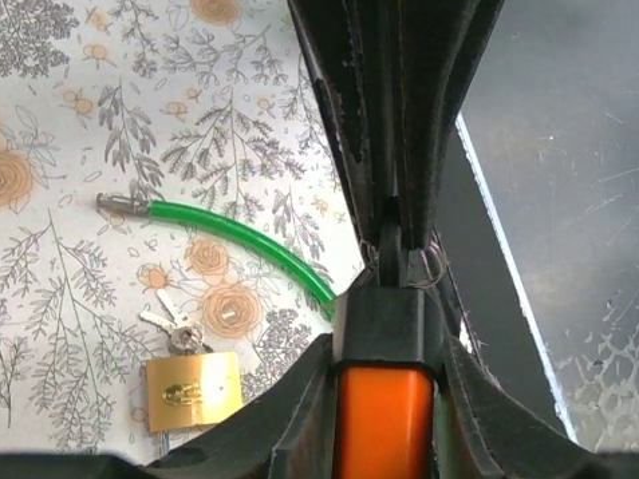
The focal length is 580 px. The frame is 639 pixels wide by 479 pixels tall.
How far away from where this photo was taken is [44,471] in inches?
1.38

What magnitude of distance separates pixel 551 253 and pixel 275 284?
0.254 meters

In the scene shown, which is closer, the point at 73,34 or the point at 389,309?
the point at 389,309

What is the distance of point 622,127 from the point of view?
23.16 inches

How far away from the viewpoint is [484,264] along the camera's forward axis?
0.475 meters

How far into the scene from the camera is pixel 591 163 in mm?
556

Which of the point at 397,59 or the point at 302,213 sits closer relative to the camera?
the point at 397,59

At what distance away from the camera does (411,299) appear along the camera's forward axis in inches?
4.30

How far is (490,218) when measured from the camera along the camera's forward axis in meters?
0.496

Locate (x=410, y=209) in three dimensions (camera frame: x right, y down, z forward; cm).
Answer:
(2.0, -0.6, 12.1)

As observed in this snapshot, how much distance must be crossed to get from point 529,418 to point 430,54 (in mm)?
64

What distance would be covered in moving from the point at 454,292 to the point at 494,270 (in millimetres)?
46

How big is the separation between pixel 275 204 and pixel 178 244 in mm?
77

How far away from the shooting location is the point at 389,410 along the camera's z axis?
10.1cm

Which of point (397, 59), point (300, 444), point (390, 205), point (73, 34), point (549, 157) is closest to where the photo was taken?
point (300, 444)

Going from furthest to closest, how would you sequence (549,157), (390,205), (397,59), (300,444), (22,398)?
1. (549,157)
2. (22,398)
3. (390,205)
4. (397,59)
5. (300,444)

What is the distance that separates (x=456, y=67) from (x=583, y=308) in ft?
1.450

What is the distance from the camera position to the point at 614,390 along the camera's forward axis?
46.6 cm

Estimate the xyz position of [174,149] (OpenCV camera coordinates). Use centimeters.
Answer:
(-10.3, -6.5, 44.3)

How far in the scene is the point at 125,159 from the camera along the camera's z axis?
430 mm

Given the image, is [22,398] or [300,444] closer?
[300,444]

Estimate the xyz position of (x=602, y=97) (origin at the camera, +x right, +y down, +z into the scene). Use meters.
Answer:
(0.306, -0.155, 0.596)
